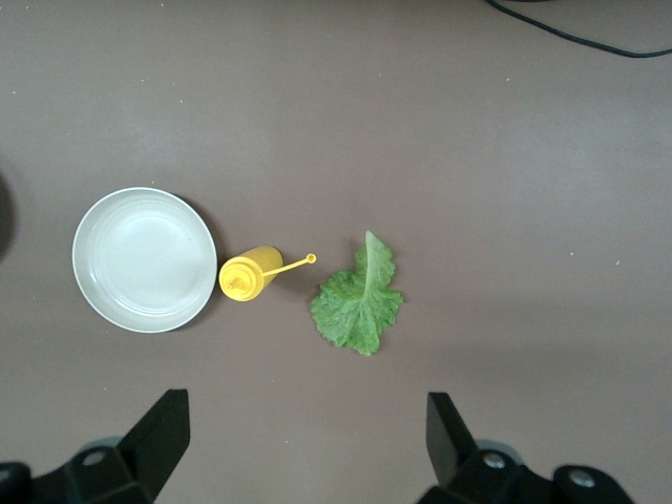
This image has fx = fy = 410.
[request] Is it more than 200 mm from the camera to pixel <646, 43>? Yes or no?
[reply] yes
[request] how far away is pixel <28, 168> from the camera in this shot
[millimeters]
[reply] 561 mm
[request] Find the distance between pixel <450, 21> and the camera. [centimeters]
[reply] 51.9 cm
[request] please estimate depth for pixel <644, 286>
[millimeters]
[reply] 555 mm
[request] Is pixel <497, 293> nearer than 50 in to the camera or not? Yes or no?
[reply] yes
